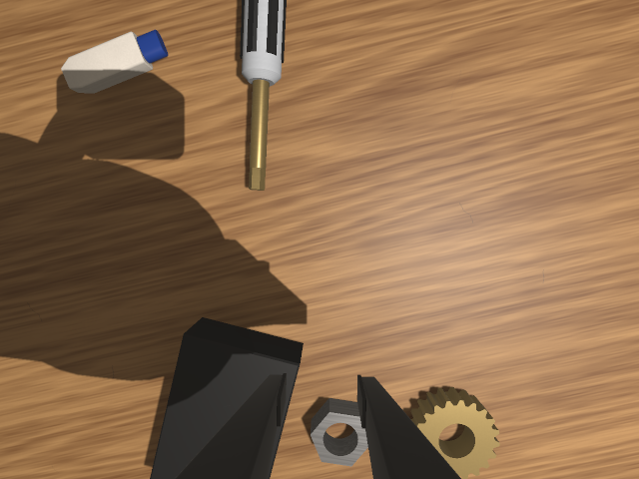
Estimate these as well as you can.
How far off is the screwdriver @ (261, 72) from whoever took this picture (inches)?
6.3 in, roughly.
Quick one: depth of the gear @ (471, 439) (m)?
That's 0.181 m.
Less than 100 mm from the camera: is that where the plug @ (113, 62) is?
No.
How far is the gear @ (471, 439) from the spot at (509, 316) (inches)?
2.5 in
